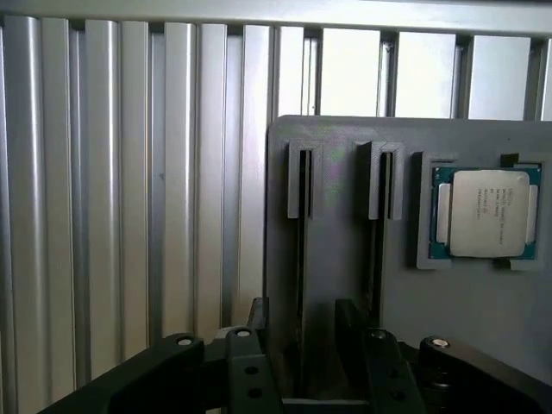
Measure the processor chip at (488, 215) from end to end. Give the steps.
Actual size ≈ 4.2 cm
Edge pixels: (487, 257), (491, 170)
Size in the image = √((491 − 487)² + (257 − 170)²) = 87 px
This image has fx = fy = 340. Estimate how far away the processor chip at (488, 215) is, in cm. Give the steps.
Distance = focal length × actual size / size in the image = 340 × 4.2 / 87 = 16.4 cm
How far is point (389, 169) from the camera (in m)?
0.150
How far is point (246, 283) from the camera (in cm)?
18.2
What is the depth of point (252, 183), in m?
0.179
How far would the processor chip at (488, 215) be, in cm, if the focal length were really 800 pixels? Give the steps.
Distance = focal length × actual size / size in the image = 800 × 4.2 / 87 = 38.6 cm
